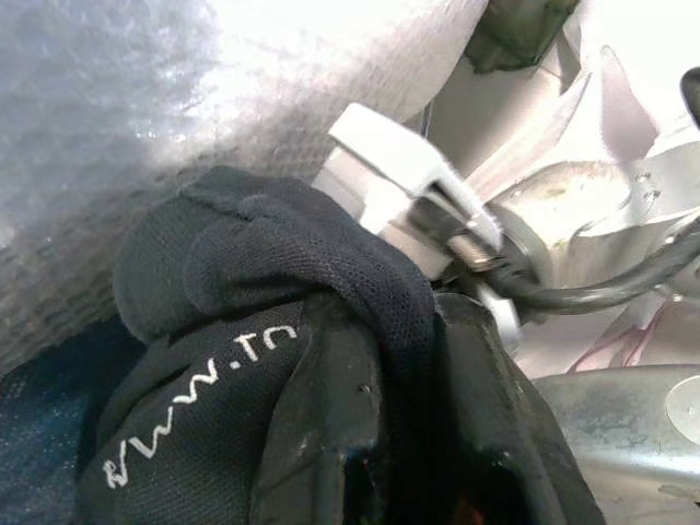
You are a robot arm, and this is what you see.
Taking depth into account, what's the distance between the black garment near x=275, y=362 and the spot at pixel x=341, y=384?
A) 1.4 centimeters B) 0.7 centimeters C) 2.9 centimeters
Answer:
C) 2.9 centimeters
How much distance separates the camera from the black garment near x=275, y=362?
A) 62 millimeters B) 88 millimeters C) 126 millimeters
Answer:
B) 88 millimeters
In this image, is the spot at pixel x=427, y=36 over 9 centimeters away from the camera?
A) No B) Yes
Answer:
B) Yes
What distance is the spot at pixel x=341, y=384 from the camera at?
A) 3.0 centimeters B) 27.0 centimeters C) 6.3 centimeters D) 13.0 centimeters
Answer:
C) 6.3 centimeters
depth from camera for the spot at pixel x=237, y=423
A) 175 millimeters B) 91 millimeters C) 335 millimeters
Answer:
B) 91 millimeters
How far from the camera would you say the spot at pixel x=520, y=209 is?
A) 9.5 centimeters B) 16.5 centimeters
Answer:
B) 16.5 centimeters
